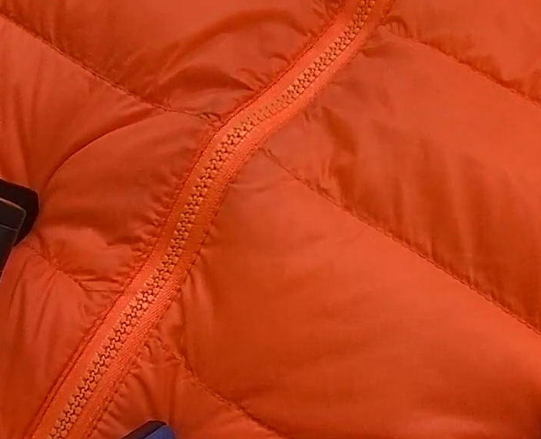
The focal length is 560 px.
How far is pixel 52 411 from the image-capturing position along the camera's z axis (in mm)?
151

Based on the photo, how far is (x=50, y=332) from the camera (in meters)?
0.160

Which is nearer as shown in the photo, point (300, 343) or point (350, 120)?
point (300, 343)

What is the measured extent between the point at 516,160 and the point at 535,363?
5.8 centimetres

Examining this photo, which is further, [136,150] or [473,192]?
[136,150]

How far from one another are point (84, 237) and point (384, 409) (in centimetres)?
10.3

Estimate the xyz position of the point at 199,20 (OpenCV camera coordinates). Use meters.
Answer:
(-0.025, -0.066, 0.180)

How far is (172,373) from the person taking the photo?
15.3 centimetres

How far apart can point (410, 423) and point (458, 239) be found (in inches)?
2.03

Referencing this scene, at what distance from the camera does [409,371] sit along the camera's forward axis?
13.8 centimetres

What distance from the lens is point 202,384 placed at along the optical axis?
0.152 metres

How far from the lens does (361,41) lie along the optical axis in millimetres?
177

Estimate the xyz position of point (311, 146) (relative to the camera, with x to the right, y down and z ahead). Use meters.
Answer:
(0.012, -0.022, 0.165)

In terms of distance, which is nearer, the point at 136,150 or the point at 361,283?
the point at 361,283

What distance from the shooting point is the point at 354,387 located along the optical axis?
14.0cm

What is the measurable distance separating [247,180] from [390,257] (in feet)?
0.150

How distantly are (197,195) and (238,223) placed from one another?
0.049ft

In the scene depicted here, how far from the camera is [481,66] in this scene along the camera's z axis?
0.165m

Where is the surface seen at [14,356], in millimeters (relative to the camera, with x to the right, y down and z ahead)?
(-81, 40, 160)

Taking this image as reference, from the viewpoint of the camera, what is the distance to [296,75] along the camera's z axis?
0.174 metres

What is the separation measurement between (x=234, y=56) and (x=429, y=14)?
2.55 inches
